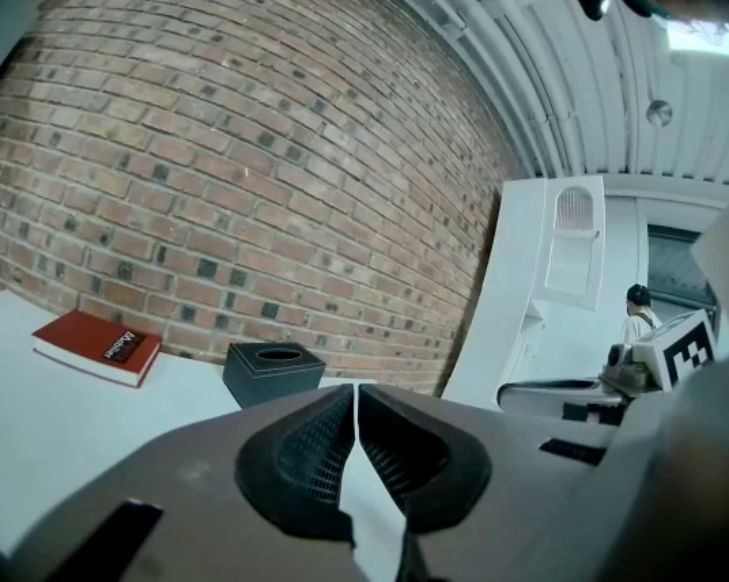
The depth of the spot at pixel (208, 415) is 10.7in.
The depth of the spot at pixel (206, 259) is 15.2in.
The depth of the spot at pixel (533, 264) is 31.6in.
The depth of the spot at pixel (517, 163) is 49.1in.
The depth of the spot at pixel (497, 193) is 42.2in.
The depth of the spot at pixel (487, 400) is 31.4in.
